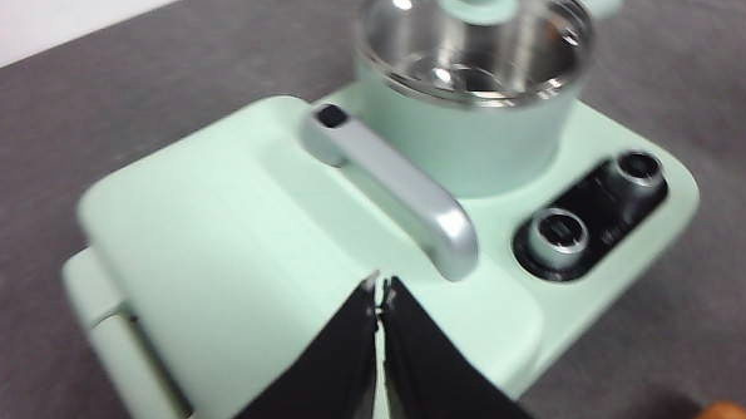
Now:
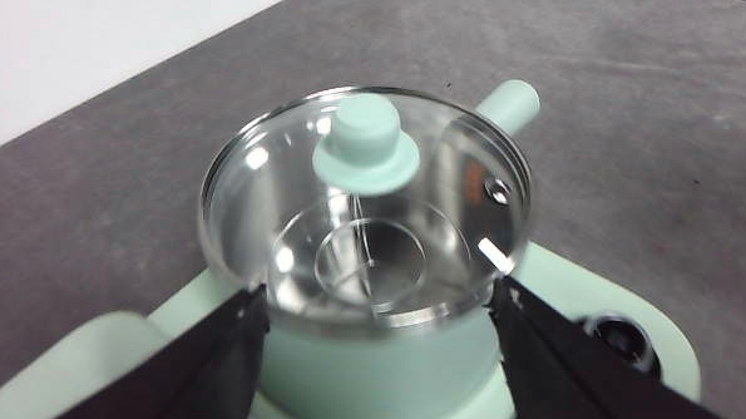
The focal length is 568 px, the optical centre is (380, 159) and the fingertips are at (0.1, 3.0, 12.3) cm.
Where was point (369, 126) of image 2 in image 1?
out of view
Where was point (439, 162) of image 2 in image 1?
[522, 31]
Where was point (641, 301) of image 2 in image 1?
[666, 152]
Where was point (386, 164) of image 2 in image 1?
[492, 6]
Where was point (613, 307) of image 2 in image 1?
[642, 147]
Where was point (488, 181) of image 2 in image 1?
[561, 30]
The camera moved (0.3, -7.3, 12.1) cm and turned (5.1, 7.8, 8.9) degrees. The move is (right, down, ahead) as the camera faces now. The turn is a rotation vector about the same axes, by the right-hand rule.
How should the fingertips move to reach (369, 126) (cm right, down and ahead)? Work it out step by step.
Match in image 1: out of view, so can't triangulate
Estimated depth ~ 24.2 cm
Right of the camera = (x - centre x) * depth / focal length = (369 - 380) * 24.2 / 568 = -0.5 cm
Down from the camera = (y - centre y) * depth / focal length = (126 - 159) * 24.2 / 568 = -1.4 cm
Offset = (right, down, depth) - fingertips = (-0.5, -1.4, 24.2) - (0.1, 3.0, 12.3) = (-0.6, -4.4, 11.9) cm
Is that point where the fingertips would close? no
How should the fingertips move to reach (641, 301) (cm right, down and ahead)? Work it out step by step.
Match in image 1: (666, 152)
Lens distortion: small
With the camera's turn undone = (666, 152) rotated by (-5.1, -7.8, -8.9) degrees = (575, 166)
Parallax in y = 166 - 301 = -135 px
Pixels from centre = 166 - 159 = 7 px
Depth = (focal length * move down - pixels from centre * move ahead) / parallax = (568 * (-7.3) - 7 * 12.1) / (-135) = (-4146.4 - 84.7) / (-135) = -4231.1 / (-135) = 31.3 cm
Right of the camera = (x - centre x) * depth / focal length = (641 - 380) * 31.3 / 568 = 14.4 cm
Down from the camera = (y - centre y) * depth / focal length = (301 - 159) * 31.3 / 568 = 7.8 cm
Offset = (right, down, depth) - fingertips = (14.4, 7.8, 31.3) - (0.1, 3.0, 12.3) = (14.3, 4.8, 19.0) cm
Is that point where the fingertips would close? no
